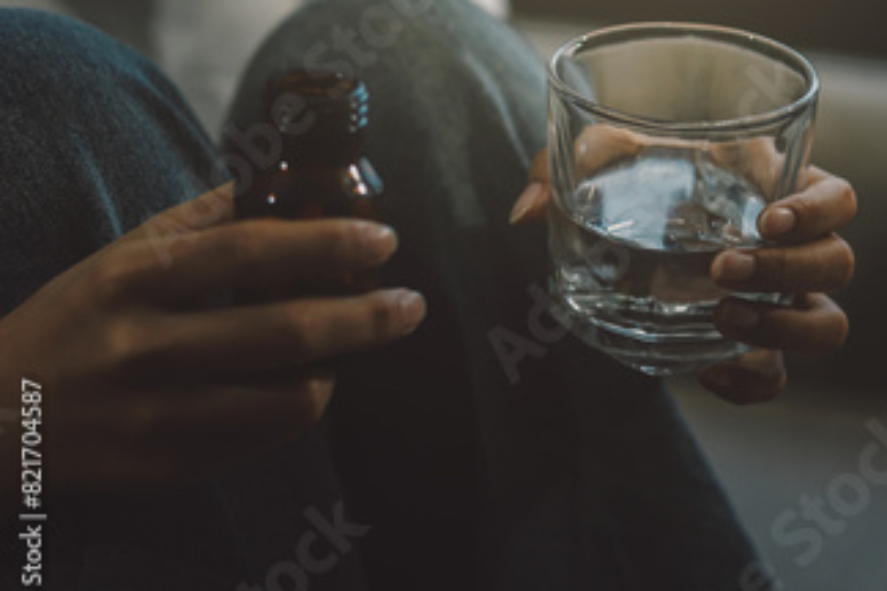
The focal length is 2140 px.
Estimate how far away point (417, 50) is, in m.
0.738
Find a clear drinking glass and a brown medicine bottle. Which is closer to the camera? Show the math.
Clear drinking glass: pixel (666, 179), depth ~ 65.2 cm
Brown medicine bottle: pixel (316, 160), depth ~ 57.4 cm
Comparison: 57.4 < 65.2
Answer: brown medicine bottle
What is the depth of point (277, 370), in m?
0.581
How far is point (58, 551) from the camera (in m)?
0.610
